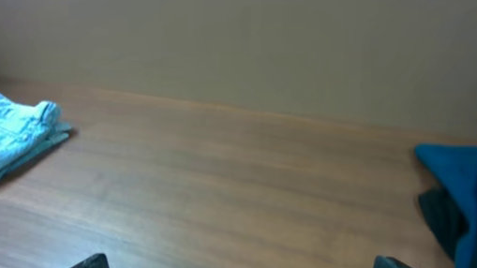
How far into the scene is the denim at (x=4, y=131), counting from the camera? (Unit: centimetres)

Approximately 55.6 centimetres

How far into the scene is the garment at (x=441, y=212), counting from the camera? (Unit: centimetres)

Approximately 39.7 centimetres

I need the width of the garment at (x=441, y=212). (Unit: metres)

Approximately 0.042 metres

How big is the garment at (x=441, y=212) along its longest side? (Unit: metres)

Approximately 0.078 metres

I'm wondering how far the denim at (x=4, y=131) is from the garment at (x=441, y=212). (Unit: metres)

Approximately 0.733 metres

